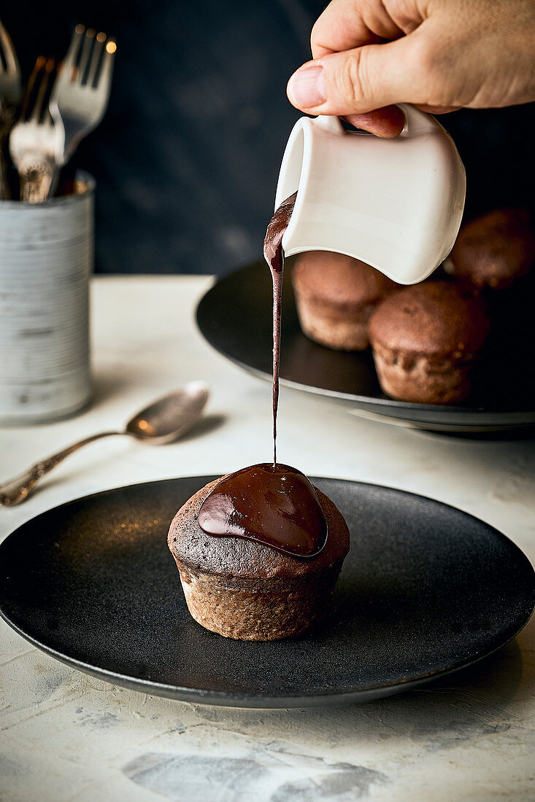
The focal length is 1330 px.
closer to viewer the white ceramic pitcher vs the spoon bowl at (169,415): the white ceramic pitcher
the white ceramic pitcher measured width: 0.071 m
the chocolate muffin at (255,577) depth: 0.484 m
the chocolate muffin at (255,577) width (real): 0.060 m
